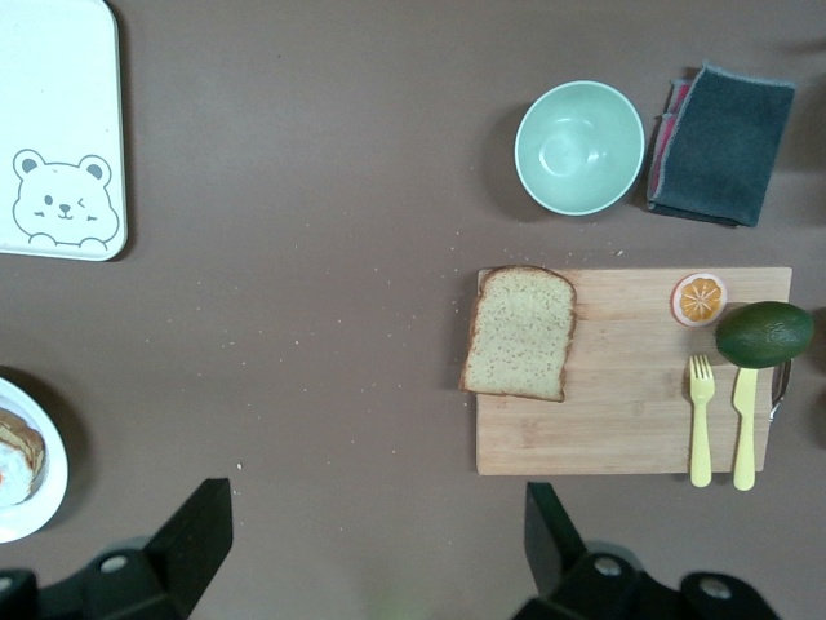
Operator: The darker bread slice at 523,322, relative to the gripper: left side or right side?
Robot: right
Operator: After a 30 inches push forward along its pointing axis, is the end effector still shy of the darker bread slice at 523,322?
Robot: no
Operator: What vertical jog, in the gripper frame, puts the fingertips in line with the darker bread slice at 523,322 in inches?
Robot: 0.3 up
